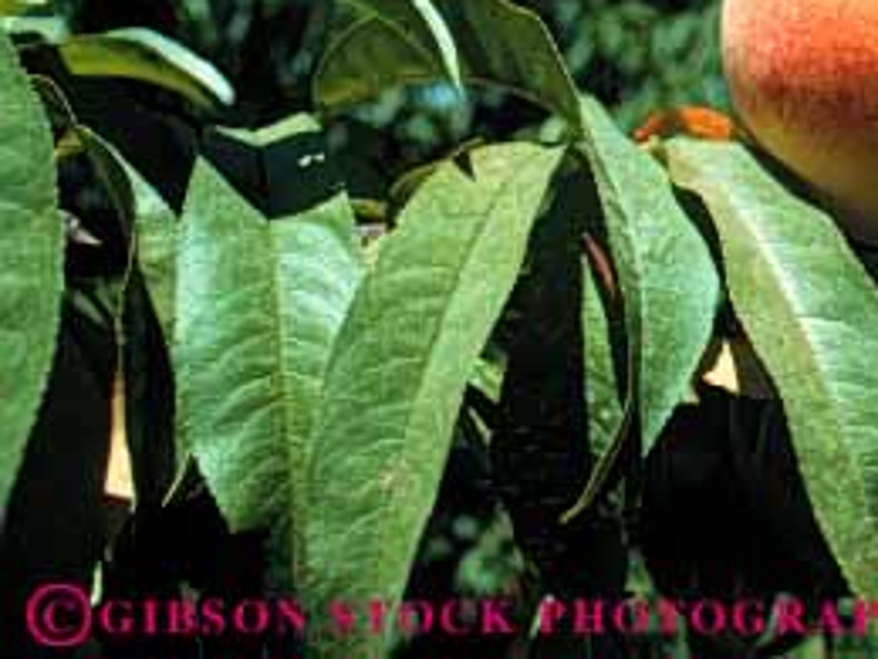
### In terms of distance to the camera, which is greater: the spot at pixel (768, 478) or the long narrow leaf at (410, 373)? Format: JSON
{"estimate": "spot at pixel (768, 478)"}

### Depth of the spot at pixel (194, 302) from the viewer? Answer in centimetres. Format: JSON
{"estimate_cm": 39}

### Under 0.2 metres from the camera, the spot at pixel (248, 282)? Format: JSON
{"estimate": false}

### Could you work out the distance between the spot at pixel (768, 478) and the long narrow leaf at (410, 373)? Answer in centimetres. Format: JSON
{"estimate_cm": 8}

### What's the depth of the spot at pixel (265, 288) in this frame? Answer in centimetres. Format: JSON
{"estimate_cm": 40}

